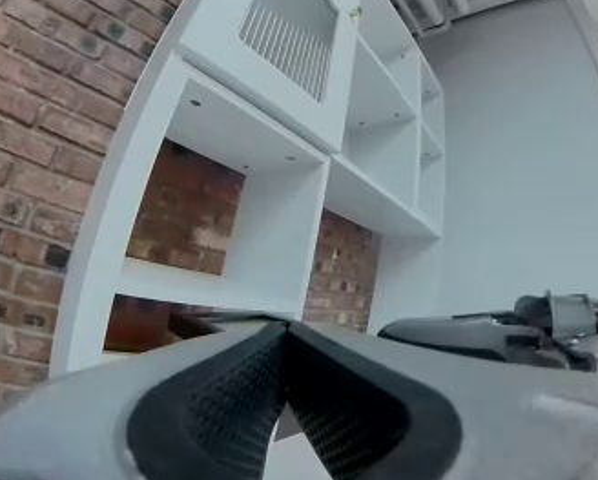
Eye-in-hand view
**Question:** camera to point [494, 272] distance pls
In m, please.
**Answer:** 1.016 meters

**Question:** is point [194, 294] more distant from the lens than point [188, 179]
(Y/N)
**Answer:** N

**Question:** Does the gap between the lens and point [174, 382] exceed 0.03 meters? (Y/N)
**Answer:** Y

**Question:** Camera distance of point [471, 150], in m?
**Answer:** 1.149 meters

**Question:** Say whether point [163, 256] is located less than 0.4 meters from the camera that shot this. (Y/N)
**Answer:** N

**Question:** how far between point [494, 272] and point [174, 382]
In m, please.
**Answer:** 1.267 meters

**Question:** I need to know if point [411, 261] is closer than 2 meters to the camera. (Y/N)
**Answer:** Y

